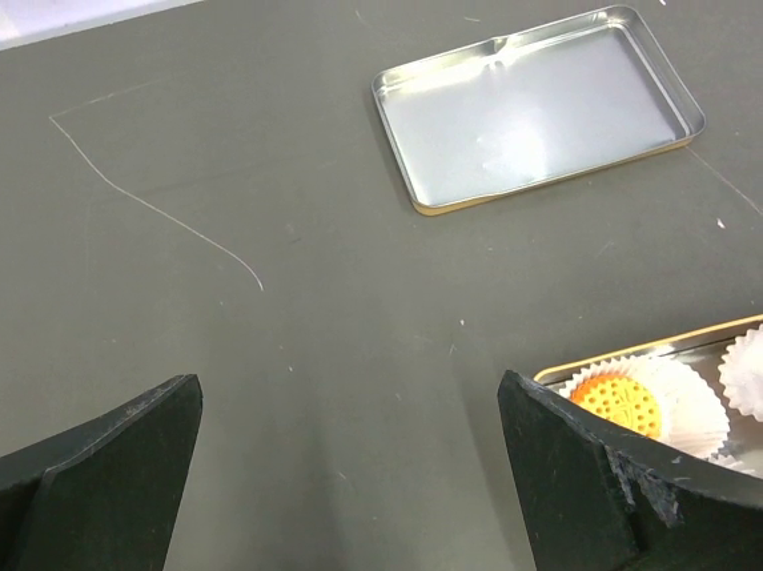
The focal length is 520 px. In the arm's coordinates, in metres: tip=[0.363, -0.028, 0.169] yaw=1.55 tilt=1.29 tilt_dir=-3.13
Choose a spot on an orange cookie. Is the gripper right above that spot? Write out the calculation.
Orange cookie: at (617, 398)
Where the gripper would land: (380, 465)
Gap right in the picture ≈ 0.120 m
Gap up in the picture ≈ 0.027 m
Picture right, in the arm's axes = (cos(yaw), sin(yaw)) = (cos(1.55), sin(1.55)) = (0.021, 1.000)
Picture up, in the arm's axes = (-sin(yaw), cos(yaw)) = (-1.000, 0.021)
Move = gap right * picture right + gap up * picture up = 0.120 * (0.021, 1.000) + 0.027 * (-1.000, 0.021) = (-0.024, 0.121) m
Goal = tip + move = (0.363, -0.028) + (-0.024, 0.121) = (0.339, 0.093) m
Distance to move = sqrt((-0.024)^2 + 0.121^2) = 0.123 m
Lined up (within 0.02 m)? 0.123 >= 0.02, so no
